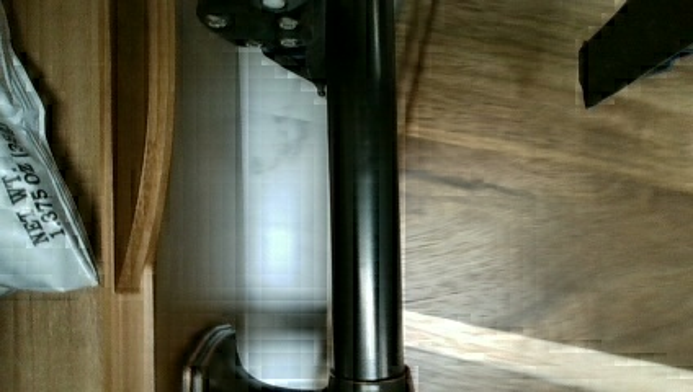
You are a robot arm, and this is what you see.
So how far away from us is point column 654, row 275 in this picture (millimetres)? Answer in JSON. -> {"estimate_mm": 214}
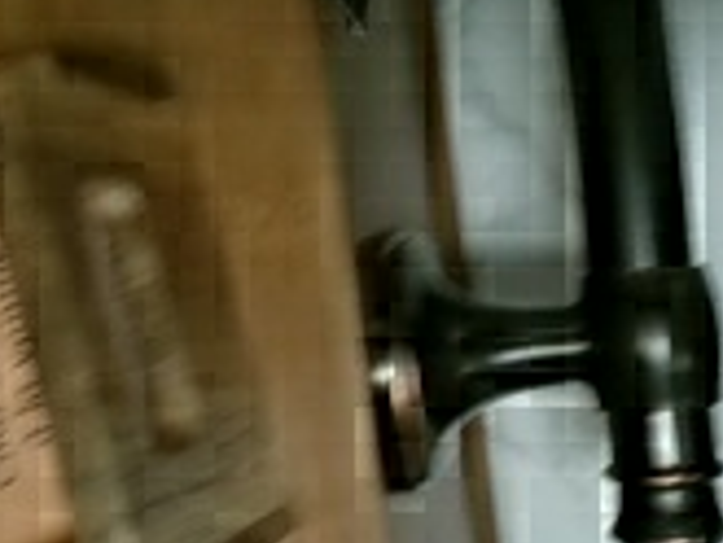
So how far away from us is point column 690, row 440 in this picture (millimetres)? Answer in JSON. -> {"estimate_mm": 258}
